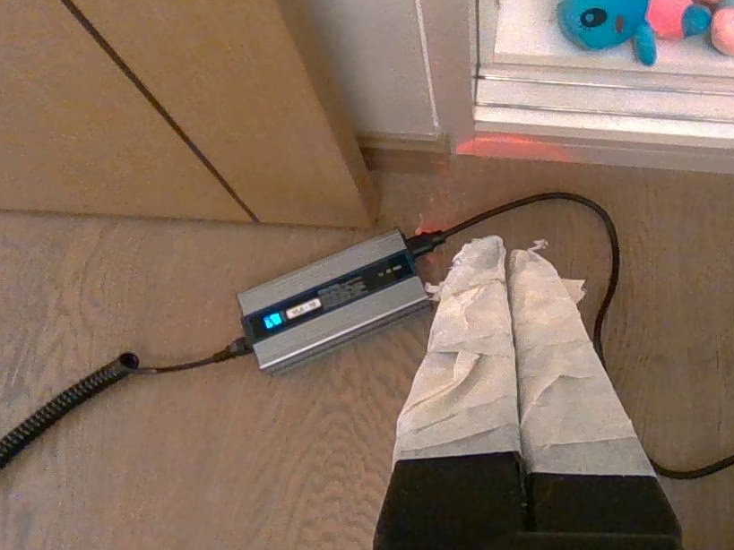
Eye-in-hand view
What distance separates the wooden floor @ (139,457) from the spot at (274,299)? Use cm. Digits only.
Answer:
26.0
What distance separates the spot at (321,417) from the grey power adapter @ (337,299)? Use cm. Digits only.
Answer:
14.9
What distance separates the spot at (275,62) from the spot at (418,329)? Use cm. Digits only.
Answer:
38.0
